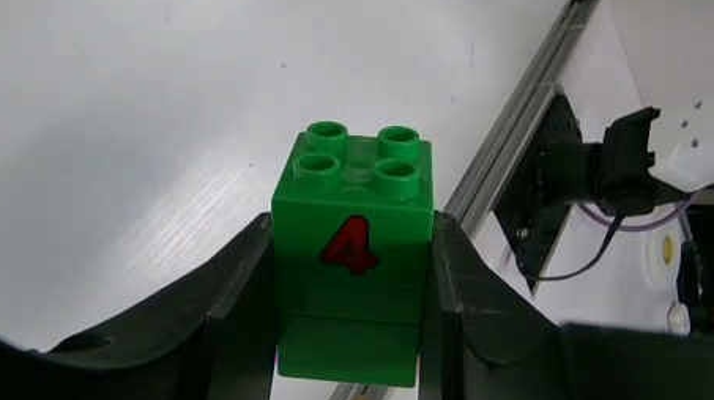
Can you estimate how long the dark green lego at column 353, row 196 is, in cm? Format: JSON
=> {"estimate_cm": 5.4}
